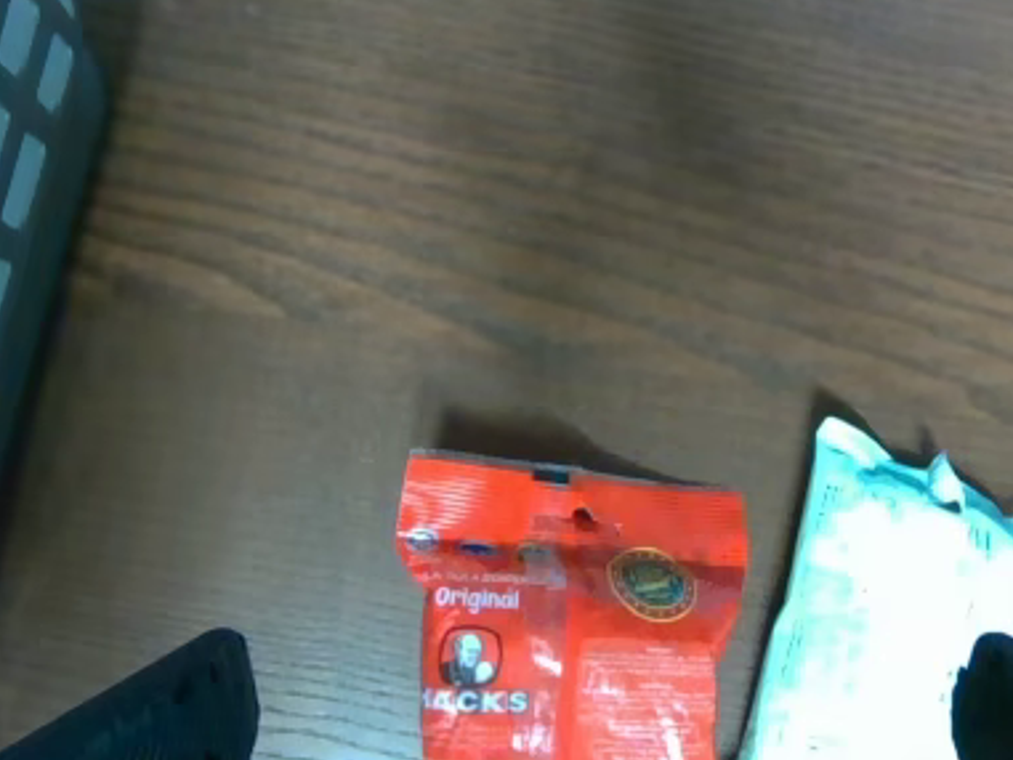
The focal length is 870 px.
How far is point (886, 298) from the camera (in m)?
0.31
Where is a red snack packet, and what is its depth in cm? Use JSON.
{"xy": [578, 564], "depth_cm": 26.2}
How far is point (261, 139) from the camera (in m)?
0.30
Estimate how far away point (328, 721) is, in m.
0.28
